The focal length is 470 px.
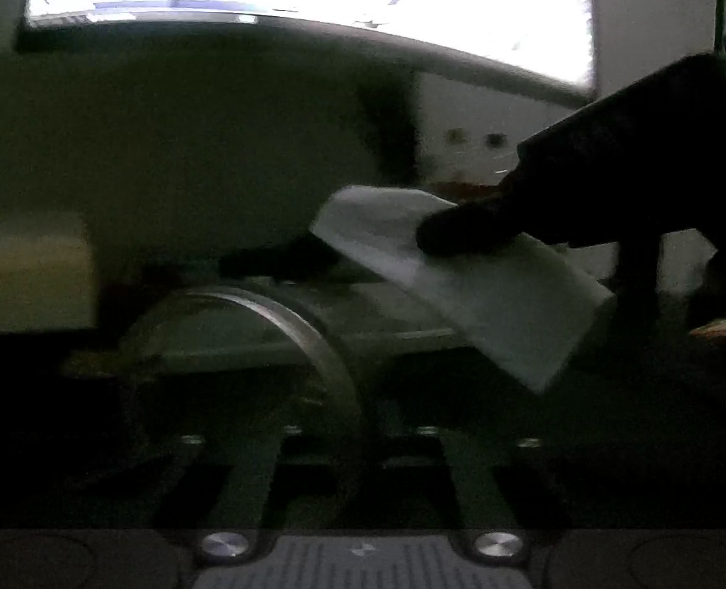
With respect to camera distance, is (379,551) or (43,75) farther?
(43,75)

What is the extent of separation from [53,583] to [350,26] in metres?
0.430

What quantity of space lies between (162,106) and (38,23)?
284mm

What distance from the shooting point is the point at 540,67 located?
1.502 ft

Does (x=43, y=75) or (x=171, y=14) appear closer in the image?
(x=171, y=14)

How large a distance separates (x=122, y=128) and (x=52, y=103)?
0.377 feet

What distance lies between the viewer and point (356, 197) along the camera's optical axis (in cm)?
23.9

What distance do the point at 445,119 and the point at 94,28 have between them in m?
0.535

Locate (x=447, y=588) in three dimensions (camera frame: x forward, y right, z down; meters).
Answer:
(0.049, 0.011, 0.037)

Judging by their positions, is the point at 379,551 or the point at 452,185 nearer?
the point at 379,551

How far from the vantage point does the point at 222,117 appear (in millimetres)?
574

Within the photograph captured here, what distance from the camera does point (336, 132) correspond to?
63.7 cm

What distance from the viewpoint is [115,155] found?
0.528 meters

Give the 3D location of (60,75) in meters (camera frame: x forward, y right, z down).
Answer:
(0.472, -0.407, -0.295)

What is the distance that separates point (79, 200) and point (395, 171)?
456 mm

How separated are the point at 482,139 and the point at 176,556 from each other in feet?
2.458

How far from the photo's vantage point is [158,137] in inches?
21.54

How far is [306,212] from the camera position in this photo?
0.641 meters

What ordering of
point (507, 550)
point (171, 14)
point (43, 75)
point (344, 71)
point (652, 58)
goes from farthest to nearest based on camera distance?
1. point (652, 58)
2. point (344, 71)
3. point (43, 75)
4. point (171, 14)
5. point (507, 550)

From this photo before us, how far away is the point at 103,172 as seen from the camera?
1.727 ft

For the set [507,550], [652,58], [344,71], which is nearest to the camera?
[507,550]

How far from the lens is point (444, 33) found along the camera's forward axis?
1.329 ft

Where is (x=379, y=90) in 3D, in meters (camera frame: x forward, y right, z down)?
(0.643, 0.025, -0.304)
